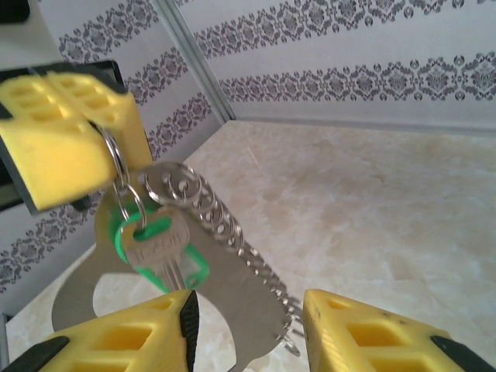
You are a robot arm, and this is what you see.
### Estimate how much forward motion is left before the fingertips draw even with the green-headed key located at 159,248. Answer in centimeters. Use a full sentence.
For the fingertips to be even with the green-headed key located at 159,248, the arm must advance 3.4 cm.

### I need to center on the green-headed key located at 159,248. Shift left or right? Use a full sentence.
The green-headed key located at 159,248 is positioned to the gripper's left.

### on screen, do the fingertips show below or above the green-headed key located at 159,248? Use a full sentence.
In the frame, the fingertips are below the green-headed key located at 159,248.

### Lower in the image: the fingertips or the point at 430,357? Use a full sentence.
In the image, the point at 430,357 appears lower than the fingertips.

